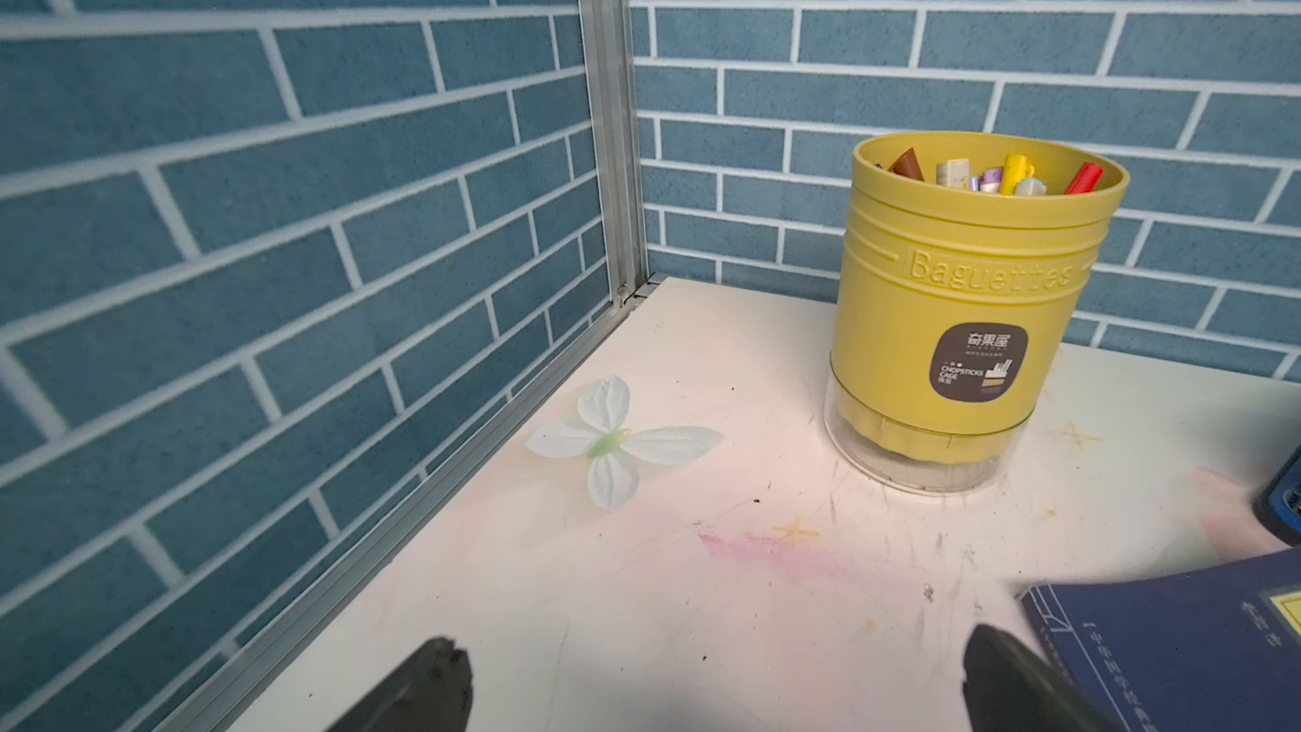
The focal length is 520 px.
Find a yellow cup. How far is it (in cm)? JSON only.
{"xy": [964, 269], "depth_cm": 21.7}
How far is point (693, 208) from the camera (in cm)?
52.6
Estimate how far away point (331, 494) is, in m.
0.302
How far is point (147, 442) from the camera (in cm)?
21.9
